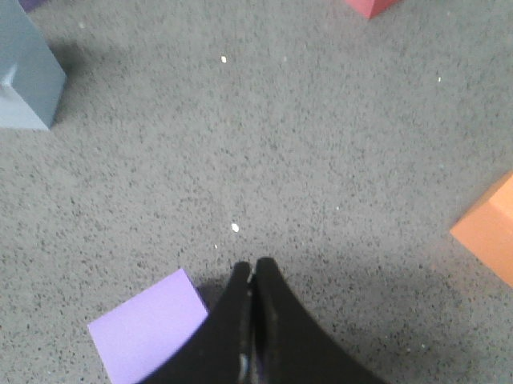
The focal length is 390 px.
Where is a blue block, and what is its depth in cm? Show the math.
Position in the image: (33, 78)
Opposite edges: (32, 23), (32, 129)
Apparent span = 129 - 23 = 106 px
Real span ≈ 8.7 cm
Distance = focal length * real span / apparent span = 390 * 8.7 / 106 = 32.0 cm
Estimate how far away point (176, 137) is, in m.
0.35
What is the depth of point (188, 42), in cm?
39.5
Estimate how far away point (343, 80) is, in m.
0.38
